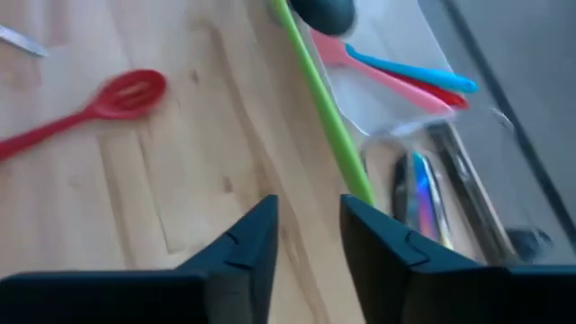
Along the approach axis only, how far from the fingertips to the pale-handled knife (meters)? Approx. 0.283 m.
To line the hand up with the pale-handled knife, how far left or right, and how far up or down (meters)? Left by 0.331 m; up by 0.066 m.
